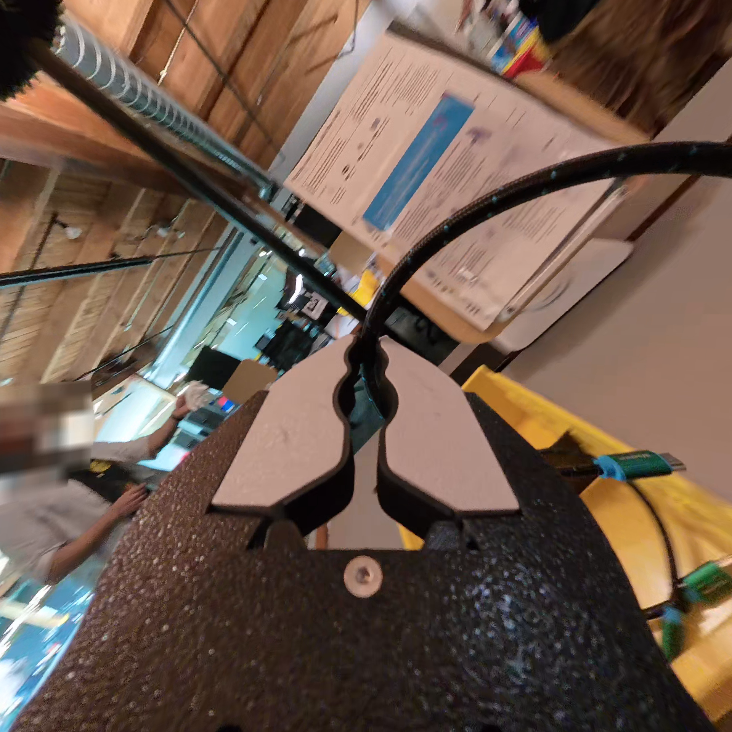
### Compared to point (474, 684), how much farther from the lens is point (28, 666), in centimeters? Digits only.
367.4

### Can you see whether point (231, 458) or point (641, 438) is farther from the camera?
point (641, 438)

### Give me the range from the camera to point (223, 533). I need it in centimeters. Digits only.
5.8

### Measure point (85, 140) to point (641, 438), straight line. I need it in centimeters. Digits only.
346.1

